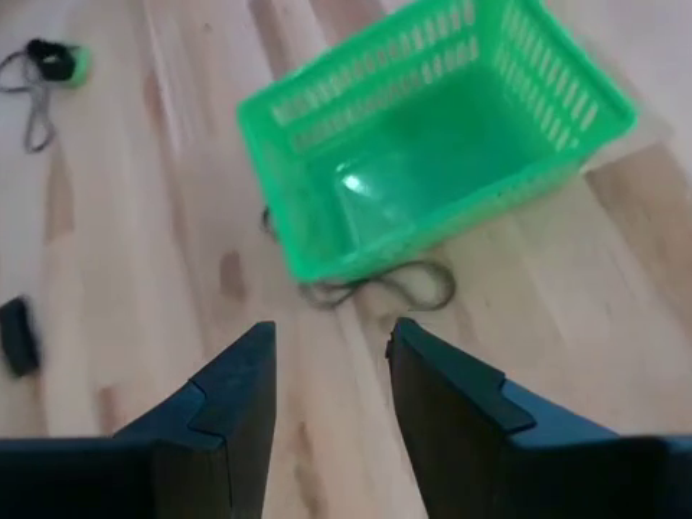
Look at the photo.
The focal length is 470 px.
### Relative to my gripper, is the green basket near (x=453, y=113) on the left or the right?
Right

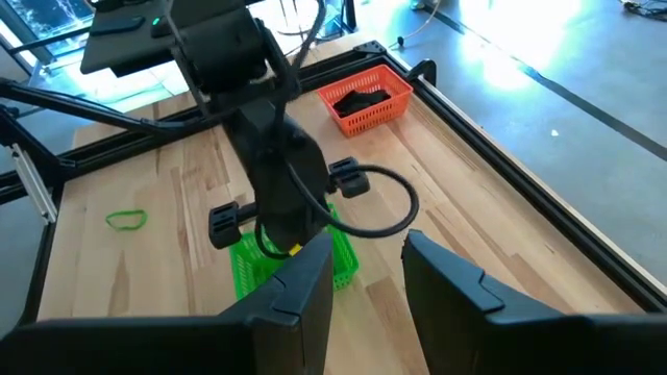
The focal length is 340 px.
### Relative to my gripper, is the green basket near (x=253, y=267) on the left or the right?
Left

